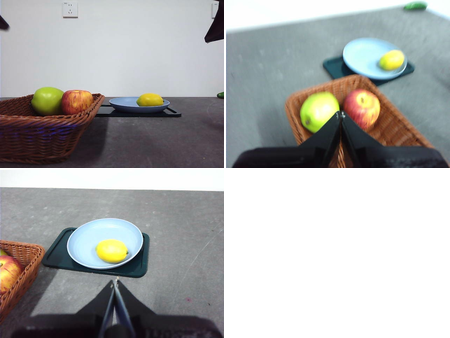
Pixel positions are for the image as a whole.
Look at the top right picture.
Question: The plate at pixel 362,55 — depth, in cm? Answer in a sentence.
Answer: The distance between the lens and the plate at pixel 362,55 is 55.6 centimetres.

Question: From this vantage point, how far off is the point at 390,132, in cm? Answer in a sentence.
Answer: In this image, the depth of the point at 390,132 is roughly 31.5 centimetres.

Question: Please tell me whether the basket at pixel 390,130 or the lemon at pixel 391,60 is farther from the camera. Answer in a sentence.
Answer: Of the basket at pixel 390,130 and the lemon at pixel 391,60, the more remote from the camera is the lemon.

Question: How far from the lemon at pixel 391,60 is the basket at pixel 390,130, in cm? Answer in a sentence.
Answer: Measured point to point, the basket at pixel 390,130 and the lemon at pixel 391,60 are 22.7 centimetres apart.

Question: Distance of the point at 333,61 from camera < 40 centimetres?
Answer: No

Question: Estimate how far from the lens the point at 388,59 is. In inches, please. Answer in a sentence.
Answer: From where the picture was taken, the point at 388,59 is about 18.5 inches away.

